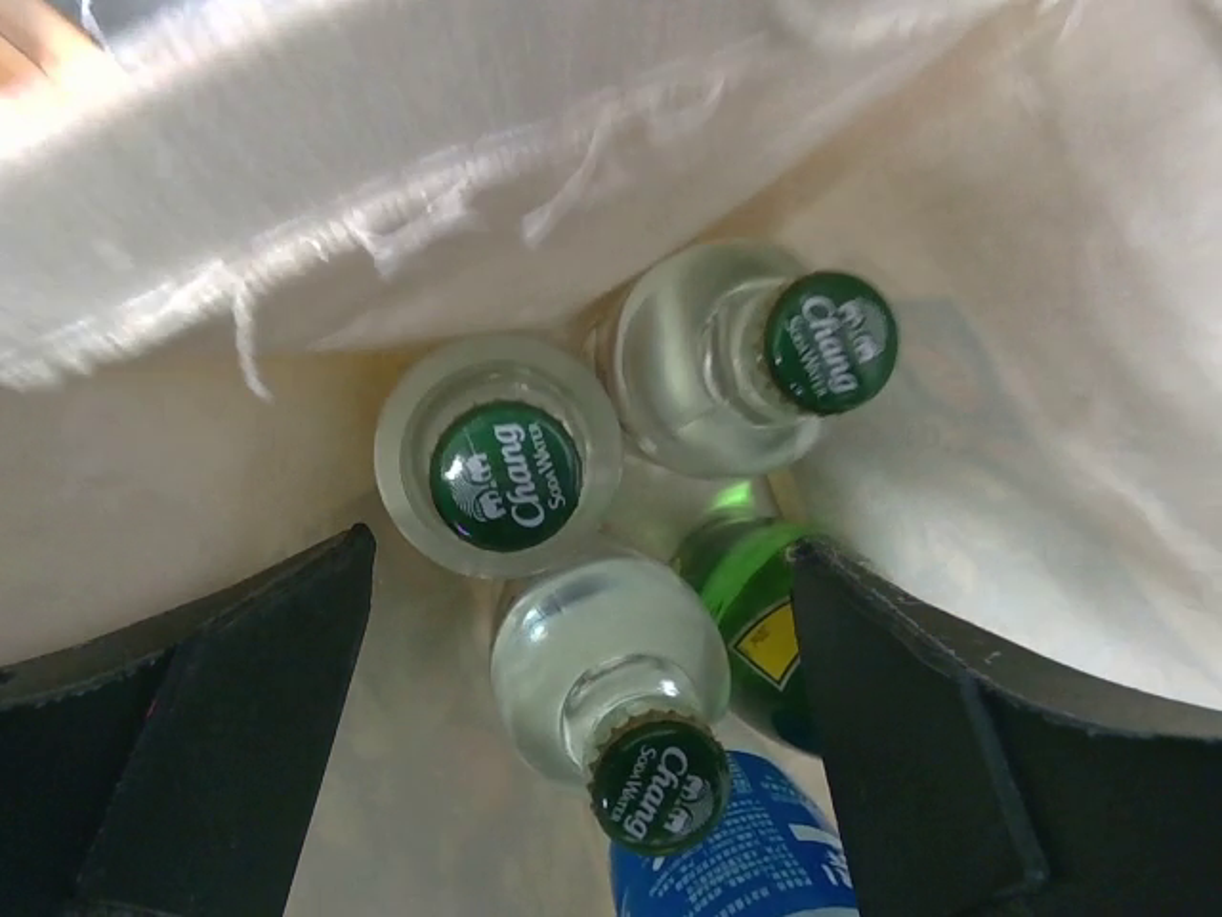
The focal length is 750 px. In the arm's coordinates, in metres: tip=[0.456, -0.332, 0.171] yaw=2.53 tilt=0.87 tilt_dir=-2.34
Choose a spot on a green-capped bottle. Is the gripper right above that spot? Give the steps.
Green-capped bottle: pixel (499, 453)
Spot straight below the gripper: (577, 550)
Gap right in the picture ≈ -0.016 m
Gap up in the picture ≈ 0.019 m
Picture right, in the arm's axes = (cos(yaw), sin(yaw)) = (cos(2.53), sin(2.53)) = (-0.819, 0.574)
Picture up, in the arm's axes = (-sin(yaw), cos(yaw)) = (-0.574, -0.819)
Move = gap right × picture right + gap up × picture up = -0.016 × (-0.819, 0.574) + 0.019 × (-0.574, -0.819) = (0.002, -0.025) m
New position = tip + move = (0.456, -0.332) + (0.002, -0.025) = (0.458, -0.357) m
Length of the move = √(0.002² + (-0.025)²) = 0.025 m
Lined up (within 0.02 m)? 0.025 ≥ 0.02, so no
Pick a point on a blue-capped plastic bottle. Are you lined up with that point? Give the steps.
Blue-capped plastic bottle: pixel (770, 860)
Spot straight below the gripper: (577, 550)
Gap right in the picture ≈ 0.045 m
Gap up in the picture ≈ -0.073 m
Picture right, in the arm's axes = (cos(yaw), sin(yaw)) = (cos(2.53), sin(2.53)) = (-0.819, 0.574)
Picture up, in the arm's axes = (-sin(yaw), cos(yaw)) = (-0.574, -0.819)
Move = gap right × picture right + gap up × picture up = 0.045 × (-0.819, 0.574) + (-0.073) × (-0.574, -0.819) = (0.005, 0.086) m
New position = tip + move = (0.456, -0.332) + (0.005, 0.086) = (0.461, -0.246) m
Length of the move = √(0.005² + 0.086²) = 0.086 m
Lined up (within 0.02 m)? 0.086 ≥ 0.02, so no
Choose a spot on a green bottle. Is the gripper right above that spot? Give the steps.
Green bottle: pixel (736, 558)
Spot straight below the gripper: (577, 550)
Gap right in the picture ≈ 0.065 m
Gap up in the picture ≈ -0.016 m
Picture right, in the arm's axes = (cos(yaw), sin(yaw)) = (cos(2.53), sin(2.53)) = (-0.819, 0.574)
Picture up, in the arm's axes = (-sin(yaw), cos(yaw)) = (-0.574, -0.819)
Move = gap right × picture right + gap up × picture up = 0.065 × (-0.819, 0.574) + (-0.016) × (-0.574, -0.819) = (-0.044, 0.050) m
New position = tip + move = (0.456, -0.332) + (-0.044, 0.050) = (0.412, -0.282) m
Length of the move = √((-0.044)² + 0.050²) = 0.067 m
Lined up (within 0.02 m)? 0.067 ≥ 0.02, so no
